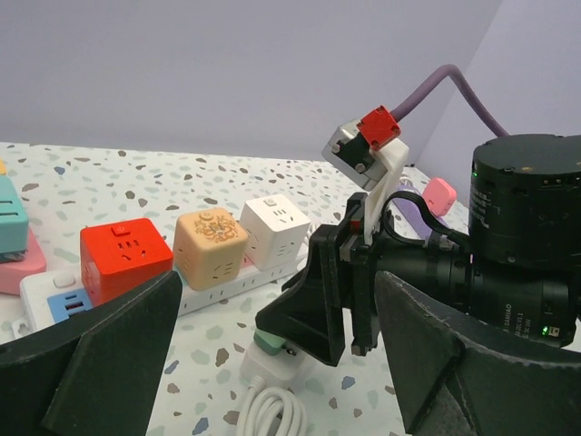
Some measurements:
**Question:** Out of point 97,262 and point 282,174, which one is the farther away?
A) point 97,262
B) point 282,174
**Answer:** B)

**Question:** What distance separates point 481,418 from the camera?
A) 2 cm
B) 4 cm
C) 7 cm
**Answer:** C)

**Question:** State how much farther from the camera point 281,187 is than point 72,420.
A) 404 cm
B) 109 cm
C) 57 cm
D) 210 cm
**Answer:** C)

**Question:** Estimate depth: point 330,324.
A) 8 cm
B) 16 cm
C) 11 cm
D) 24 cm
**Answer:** D)

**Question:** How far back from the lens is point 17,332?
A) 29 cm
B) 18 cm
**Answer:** A)

